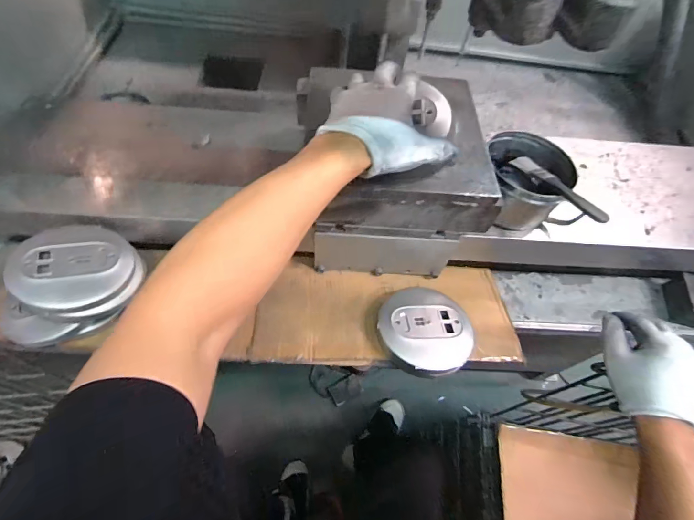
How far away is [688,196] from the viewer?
0.606 metres

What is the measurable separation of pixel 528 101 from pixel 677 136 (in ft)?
1.095

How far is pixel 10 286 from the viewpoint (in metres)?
0.427

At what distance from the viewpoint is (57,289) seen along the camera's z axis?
0.437 metres

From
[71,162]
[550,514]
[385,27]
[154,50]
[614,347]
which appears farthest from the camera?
[154,50]

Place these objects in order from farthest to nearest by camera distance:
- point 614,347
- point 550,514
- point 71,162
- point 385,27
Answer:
point 385,27, point 550,514, point 71,162, point 614,347

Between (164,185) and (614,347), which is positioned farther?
(164,185)

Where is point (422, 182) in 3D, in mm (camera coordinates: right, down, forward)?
(95, -97, 460)

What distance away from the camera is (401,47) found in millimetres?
799

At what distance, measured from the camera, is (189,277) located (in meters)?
0.255

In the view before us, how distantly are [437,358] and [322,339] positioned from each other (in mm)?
158

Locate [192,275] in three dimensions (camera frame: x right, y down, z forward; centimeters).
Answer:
(-10.8, 1.1, 25.6)

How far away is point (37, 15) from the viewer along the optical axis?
0.672 meters

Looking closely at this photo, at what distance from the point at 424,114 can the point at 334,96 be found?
10.7 cm

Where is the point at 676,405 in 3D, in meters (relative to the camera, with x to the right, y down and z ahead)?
(0.338, 0.150, 0.375)

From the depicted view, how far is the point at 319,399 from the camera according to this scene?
3.861 ft

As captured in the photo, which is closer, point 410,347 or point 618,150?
point 410,347

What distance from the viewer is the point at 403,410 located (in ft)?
3.699

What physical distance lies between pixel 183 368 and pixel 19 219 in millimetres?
480

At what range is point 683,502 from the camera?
34.0 cm

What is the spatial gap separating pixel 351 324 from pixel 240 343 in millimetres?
157

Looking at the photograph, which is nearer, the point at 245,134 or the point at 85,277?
the point at 85,277

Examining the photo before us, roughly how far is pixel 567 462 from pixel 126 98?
3.714ft
